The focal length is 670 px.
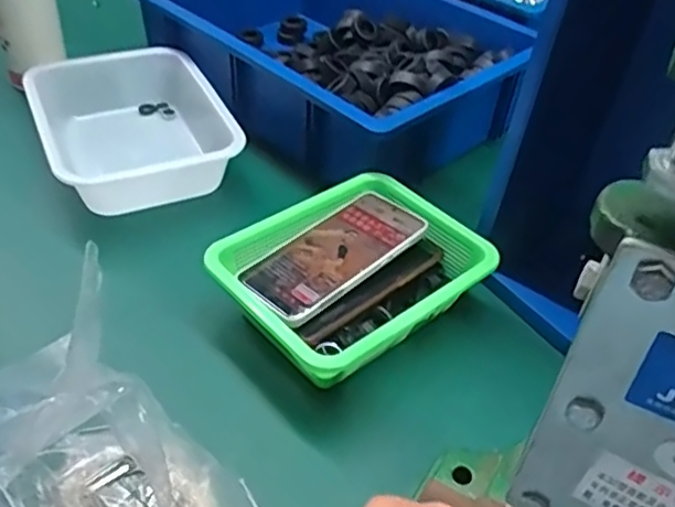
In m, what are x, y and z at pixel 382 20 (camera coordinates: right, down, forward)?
(0.060, -0.314, 0.906)

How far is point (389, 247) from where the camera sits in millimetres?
569

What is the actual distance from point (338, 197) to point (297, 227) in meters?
0.050

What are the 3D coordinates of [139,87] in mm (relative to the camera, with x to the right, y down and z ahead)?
(-238, -199, 807)

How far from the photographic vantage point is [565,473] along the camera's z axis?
227 millimetres

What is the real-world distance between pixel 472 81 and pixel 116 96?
0.417 m

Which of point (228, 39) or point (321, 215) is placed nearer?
point (321, 215)

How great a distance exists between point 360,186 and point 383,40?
335 mm

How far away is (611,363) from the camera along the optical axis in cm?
19.3

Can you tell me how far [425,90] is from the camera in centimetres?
68.1

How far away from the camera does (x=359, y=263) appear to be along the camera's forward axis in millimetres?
555

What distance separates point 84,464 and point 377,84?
1.513 feet

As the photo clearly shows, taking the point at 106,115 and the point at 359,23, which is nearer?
the point at 106,115

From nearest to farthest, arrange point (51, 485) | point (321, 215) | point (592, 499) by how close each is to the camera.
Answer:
point (592, 499) < point (51, 485) < point (321, 215)

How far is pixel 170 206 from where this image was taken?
69.7cm

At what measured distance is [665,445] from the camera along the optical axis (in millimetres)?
199

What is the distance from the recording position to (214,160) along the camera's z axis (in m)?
0.680

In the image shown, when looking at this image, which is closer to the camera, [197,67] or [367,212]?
[367,212]

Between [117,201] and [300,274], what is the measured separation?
0.225 meters

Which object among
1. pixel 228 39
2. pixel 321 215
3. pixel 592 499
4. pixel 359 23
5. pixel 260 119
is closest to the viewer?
pixel 592 499

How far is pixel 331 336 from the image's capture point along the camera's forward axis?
52.7cm

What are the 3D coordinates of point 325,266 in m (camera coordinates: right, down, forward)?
(-0.010, 0.011, 0.558)

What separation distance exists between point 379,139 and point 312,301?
18.5 cm
